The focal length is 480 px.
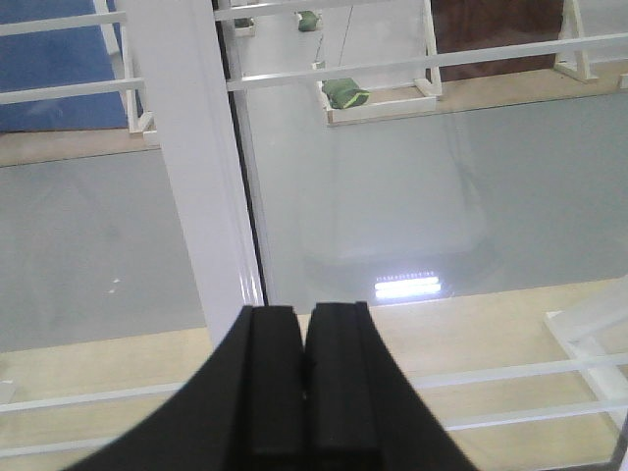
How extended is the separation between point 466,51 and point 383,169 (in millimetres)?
150

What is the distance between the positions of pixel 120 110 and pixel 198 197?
122mm

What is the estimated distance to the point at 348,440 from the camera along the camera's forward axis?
74 mm

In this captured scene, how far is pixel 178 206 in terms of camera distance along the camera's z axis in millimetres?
551

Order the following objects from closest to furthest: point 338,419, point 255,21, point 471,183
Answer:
point 338,419
point 255,21
point 471,183

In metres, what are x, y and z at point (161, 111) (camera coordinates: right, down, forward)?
(-0.145, -0.105, 0.492)

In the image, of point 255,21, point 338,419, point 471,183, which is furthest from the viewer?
point 471,183

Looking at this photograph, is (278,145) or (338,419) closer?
(338,419)

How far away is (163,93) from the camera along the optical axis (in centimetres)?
48.3

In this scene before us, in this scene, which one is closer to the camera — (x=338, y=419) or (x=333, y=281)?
(x=338, y=419)

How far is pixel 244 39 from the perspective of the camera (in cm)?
46.2

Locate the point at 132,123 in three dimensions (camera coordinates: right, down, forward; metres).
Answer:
(-0.180, -0.096, 0.509)

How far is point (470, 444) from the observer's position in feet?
3.013

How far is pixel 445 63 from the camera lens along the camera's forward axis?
493 mm

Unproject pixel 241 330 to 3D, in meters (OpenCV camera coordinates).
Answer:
(-0.013, 0.025, 0.103)

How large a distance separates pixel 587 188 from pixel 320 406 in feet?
2.033

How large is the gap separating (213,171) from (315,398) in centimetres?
46.5

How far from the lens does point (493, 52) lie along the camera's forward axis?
0.491m

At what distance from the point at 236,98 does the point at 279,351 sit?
424 mm

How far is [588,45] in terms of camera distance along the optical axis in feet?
1.617

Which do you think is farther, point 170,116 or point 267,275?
point 267,275

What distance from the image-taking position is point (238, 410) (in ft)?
0.254

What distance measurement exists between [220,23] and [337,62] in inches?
4.69
